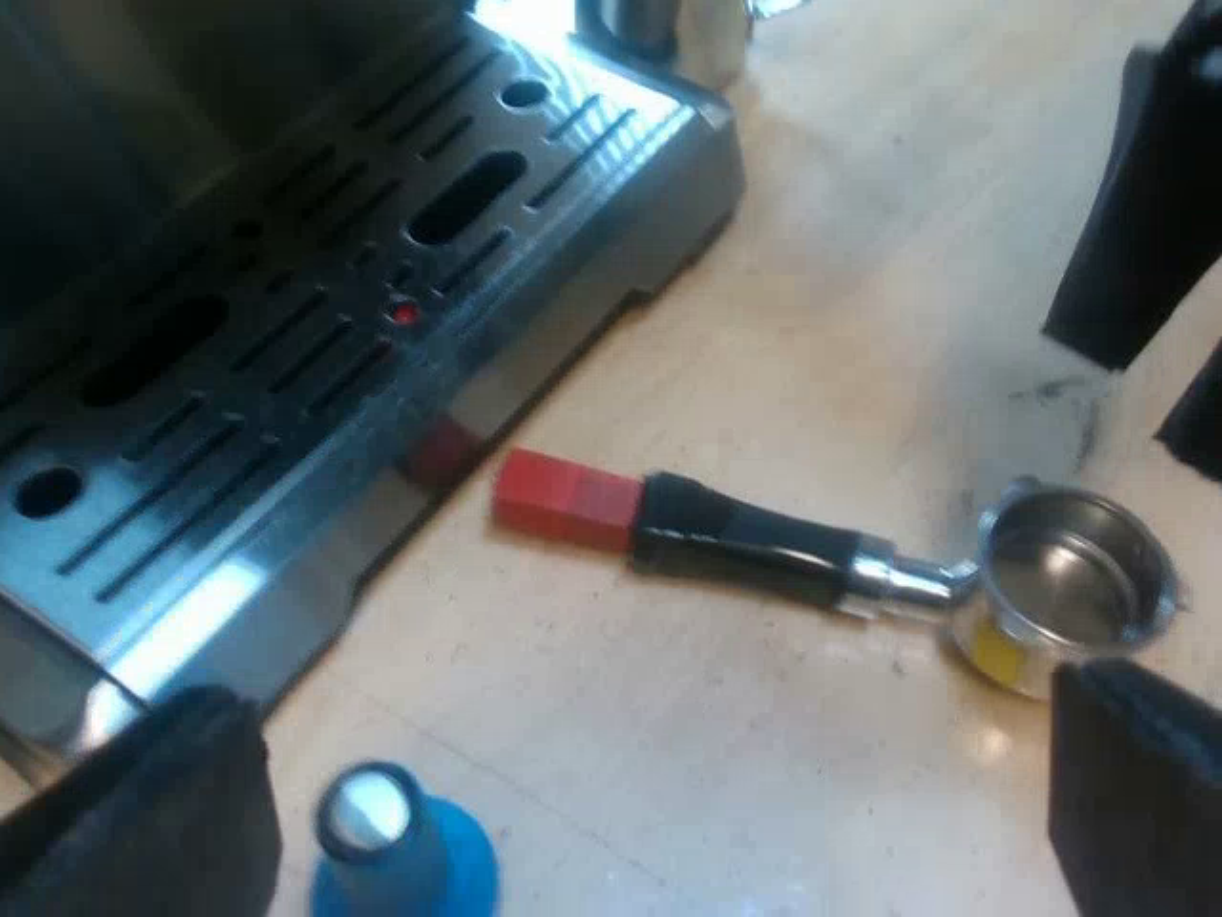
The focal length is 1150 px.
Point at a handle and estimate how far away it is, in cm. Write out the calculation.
Pixel: (694, 530)
Edge pixels: (638, 518), (849, 563)
Apparent span = sqrt((849 - 638)^2 + (563 - 518)^2) = 216 px
Real span: about 6.6 cm
Distance = focal length * real span / apparent span = 1150 * 6.6 / 216 = 35.1 cm
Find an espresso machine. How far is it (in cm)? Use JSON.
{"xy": [316, 234], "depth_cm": 39.3}
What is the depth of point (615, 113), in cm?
42.9
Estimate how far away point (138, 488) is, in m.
0.331
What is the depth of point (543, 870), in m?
0.325
